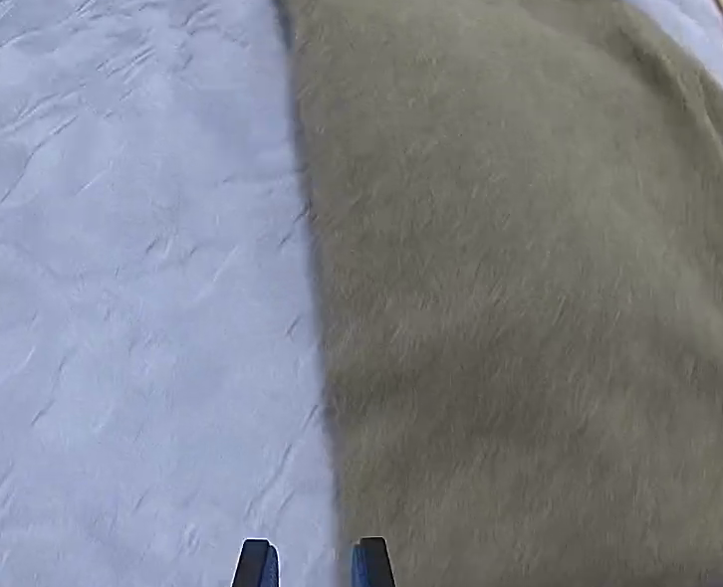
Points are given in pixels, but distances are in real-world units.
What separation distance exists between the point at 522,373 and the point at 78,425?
0.133 meters

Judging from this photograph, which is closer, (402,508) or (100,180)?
(402,508)

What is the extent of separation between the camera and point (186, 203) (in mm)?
214

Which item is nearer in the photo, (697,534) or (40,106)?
(697,534)

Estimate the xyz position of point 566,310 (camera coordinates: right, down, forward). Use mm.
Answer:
(59, 4, 172)

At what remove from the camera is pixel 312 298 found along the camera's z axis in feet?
0.673

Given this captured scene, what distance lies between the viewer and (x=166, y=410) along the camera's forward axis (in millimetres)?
182

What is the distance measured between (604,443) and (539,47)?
164 millimetres

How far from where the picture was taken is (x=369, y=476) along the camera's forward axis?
0.157 m

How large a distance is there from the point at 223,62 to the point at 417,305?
0.480 feet

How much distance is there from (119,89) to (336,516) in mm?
186

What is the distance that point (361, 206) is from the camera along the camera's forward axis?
0.188 metres

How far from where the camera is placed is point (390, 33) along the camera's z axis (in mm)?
216

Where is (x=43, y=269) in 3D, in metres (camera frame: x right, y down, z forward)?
(-0.109, -0.012, 0.193)

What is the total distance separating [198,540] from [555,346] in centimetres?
11.8

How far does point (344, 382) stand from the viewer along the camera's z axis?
17.1 centimetres

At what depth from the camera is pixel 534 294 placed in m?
0.172

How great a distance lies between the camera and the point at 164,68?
0.238 m

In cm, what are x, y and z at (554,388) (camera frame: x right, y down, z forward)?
(5.3, 2.5, 16.1)

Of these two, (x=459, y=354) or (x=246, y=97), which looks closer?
(x=459, y=354)

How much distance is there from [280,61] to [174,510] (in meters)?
0.184
